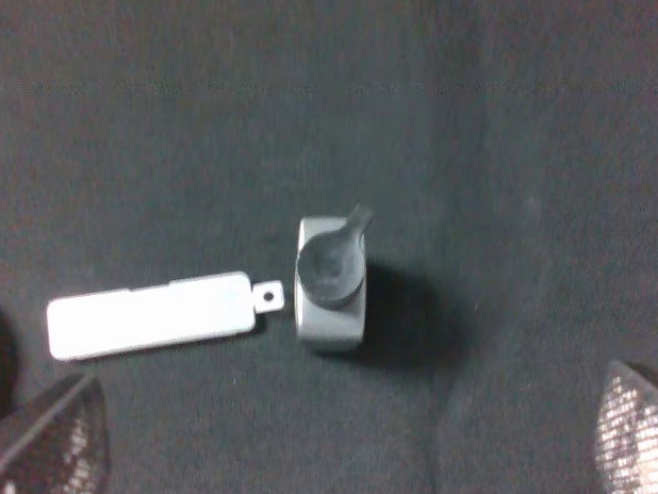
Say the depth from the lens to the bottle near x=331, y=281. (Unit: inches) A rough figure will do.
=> Close to 11 in.
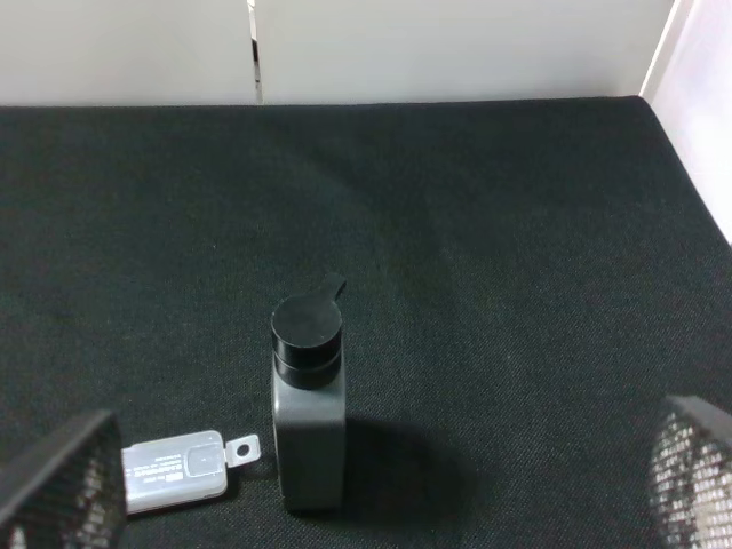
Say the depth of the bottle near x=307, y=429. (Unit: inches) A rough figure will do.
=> Close to 12 in.
